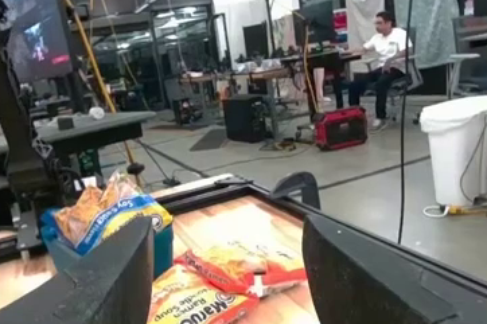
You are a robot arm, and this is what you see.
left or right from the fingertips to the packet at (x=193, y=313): left
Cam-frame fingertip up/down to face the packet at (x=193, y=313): down
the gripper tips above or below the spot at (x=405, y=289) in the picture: above
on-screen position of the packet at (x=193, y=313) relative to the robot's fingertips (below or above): below
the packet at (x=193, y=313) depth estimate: 419 mm
